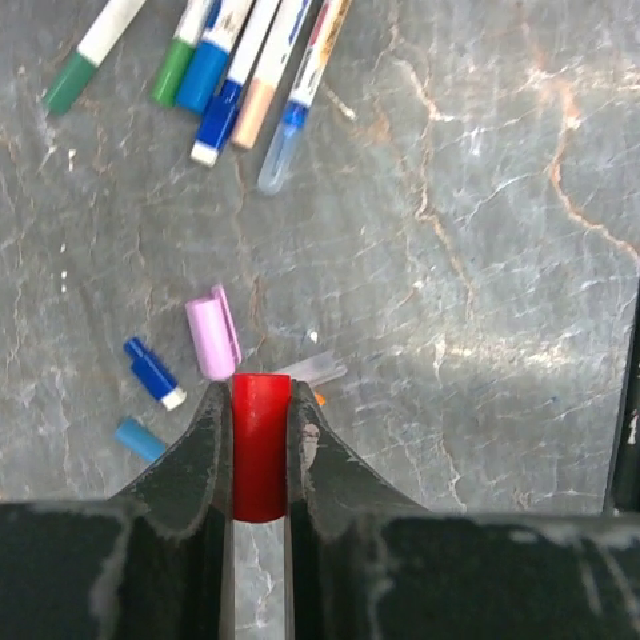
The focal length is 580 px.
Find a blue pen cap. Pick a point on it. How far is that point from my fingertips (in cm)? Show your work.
Where the fingertips would meet: pixel (262, 393), depth ≈ 14.9 cm
Blue pen cap: pixel (208, 63), depth ≈ 26.3 cm
Forward = object depth − fingertip depth = 26.3 − 14.9 = 11.4 cm
Right of the fingertips ≈ -2.6 cm
Down from the fingertips ≈ -13.7 cm
Total distance = √(forward² + right² + down²) = √(11.4² + (-2.6)² + (-13.7)²) = 18.0 cm
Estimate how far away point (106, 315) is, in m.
0.30
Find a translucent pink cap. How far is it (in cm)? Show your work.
Location: (208, 310)
Opposite edges: (192, 340), (233, 329)
Apparent size = √((233 − 192)² + (340 − 329)²) = 42 px
Real size ≈ 2.1 cm
Distance from the camera = focal length × real size / apparent size = 580 × 2.1 / 42 = 29.0 cm
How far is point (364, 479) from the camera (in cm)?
8.5
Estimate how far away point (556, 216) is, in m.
0.28
